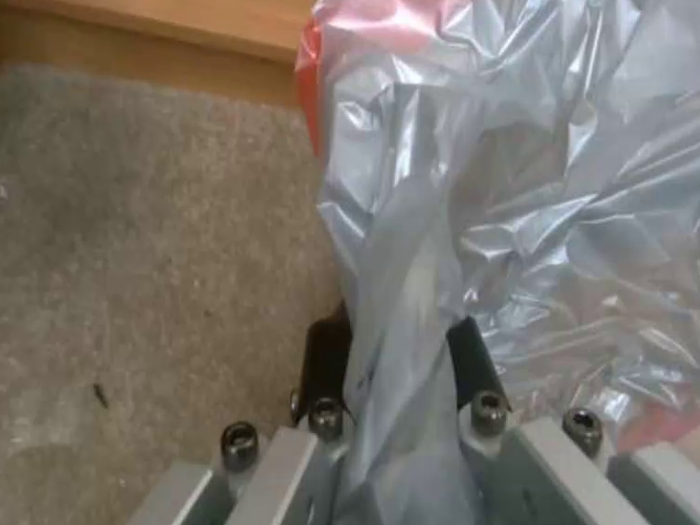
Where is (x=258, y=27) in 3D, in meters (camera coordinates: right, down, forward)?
(-0.079, -0.152, 0.391)

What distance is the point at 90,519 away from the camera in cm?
29.2

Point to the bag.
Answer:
[554,166]

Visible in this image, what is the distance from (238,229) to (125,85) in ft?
0.48

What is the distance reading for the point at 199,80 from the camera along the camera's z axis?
0.41 meters

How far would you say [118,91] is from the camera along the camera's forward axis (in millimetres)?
402

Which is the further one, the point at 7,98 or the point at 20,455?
the point at 7,98

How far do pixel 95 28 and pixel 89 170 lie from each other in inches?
3.44

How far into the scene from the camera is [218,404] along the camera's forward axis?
0.34 metres

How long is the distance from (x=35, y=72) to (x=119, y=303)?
0.18m

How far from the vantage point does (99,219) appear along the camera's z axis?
1.184 feet

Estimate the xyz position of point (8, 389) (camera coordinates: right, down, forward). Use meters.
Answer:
(-0.234, 0.066, 0.304)

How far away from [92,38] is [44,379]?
21.2 centimetres

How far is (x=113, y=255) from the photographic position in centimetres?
35.4

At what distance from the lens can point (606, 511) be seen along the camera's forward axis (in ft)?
0.23

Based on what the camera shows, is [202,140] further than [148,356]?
Yes

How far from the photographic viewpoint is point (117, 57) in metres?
0.39
